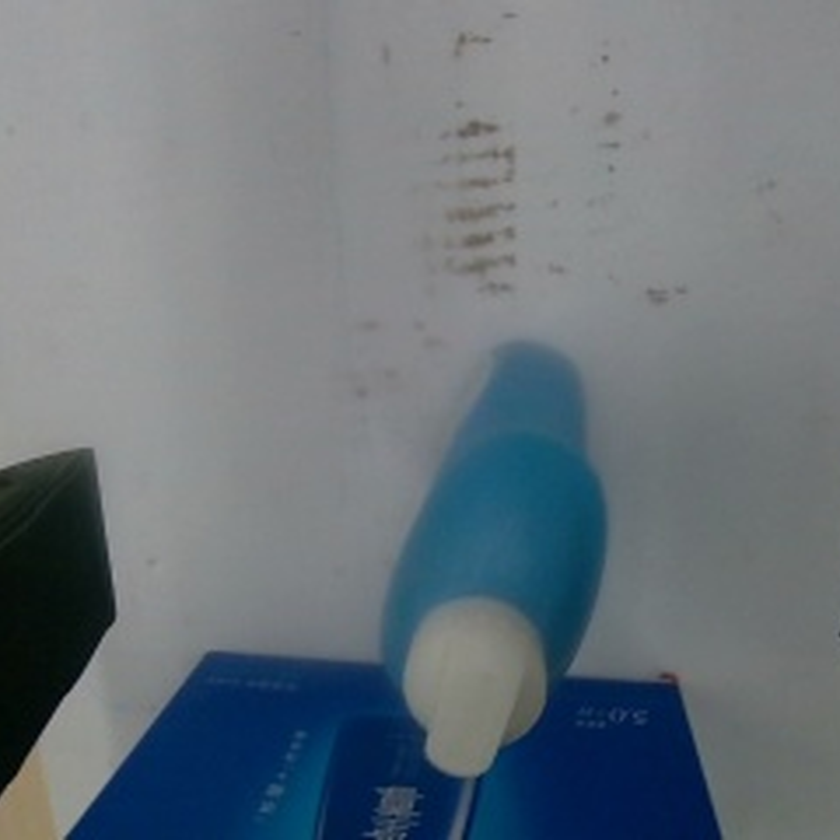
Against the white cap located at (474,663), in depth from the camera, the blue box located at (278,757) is farther.
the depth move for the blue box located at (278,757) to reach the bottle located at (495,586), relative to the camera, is closer
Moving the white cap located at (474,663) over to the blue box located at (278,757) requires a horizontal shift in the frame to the left.
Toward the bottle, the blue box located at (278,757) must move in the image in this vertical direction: up.
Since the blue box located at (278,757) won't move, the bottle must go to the left in the image to meet it.
